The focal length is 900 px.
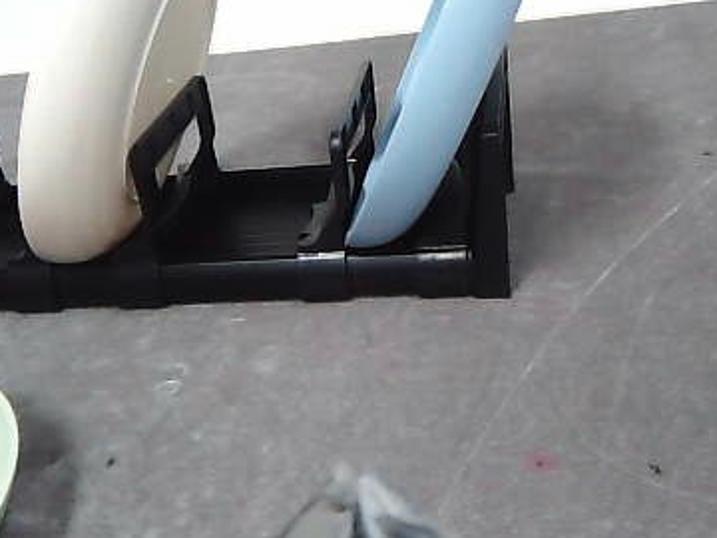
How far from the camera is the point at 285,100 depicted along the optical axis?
2.200ft

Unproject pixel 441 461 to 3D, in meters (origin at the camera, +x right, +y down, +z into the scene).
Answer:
(0.029, 0.067, 0.310)

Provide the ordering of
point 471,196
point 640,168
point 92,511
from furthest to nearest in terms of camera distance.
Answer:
point 640,168
point 471,196
point 92,511

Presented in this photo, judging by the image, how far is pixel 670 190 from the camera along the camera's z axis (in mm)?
462

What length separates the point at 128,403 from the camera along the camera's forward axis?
14.39 inches

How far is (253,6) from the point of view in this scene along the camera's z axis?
786 millimetres

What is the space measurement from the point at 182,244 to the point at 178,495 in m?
0.17

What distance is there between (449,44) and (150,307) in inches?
7.88

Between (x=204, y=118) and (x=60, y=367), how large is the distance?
0.541ft

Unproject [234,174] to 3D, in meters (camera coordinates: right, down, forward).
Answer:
(-0.071, -0.054, 0.517)

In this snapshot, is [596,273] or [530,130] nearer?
[596,273]

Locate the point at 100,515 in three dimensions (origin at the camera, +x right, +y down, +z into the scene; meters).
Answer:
(-0.090, 0.086, 0.309)

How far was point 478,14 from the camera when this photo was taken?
31.2 centimetres

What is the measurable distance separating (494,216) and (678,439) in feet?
0.42

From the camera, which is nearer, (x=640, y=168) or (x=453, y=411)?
(x=453, y=411)

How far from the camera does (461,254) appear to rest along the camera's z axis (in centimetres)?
39.5

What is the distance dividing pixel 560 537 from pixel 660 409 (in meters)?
0.07

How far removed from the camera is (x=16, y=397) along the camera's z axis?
382 millimetres

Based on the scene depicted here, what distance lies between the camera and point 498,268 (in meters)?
0.39

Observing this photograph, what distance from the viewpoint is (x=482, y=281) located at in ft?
1.30

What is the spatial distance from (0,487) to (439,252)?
202 millimetres

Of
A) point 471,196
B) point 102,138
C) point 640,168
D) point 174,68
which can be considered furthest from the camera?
point 640,168

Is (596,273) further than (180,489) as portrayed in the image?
Yes
